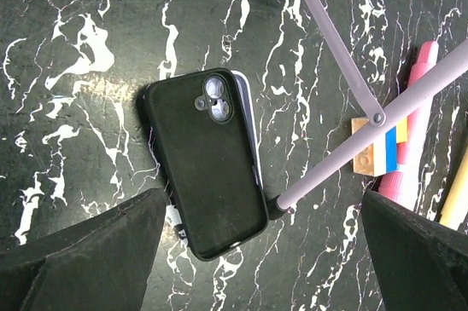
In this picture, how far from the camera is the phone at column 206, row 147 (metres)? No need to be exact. It's 0.27 m away.
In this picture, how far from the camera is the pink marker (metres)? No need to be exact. It's 0.39 m away.
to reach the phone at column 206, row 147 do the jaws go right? Nope.
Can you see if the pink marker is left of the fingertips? Nope.
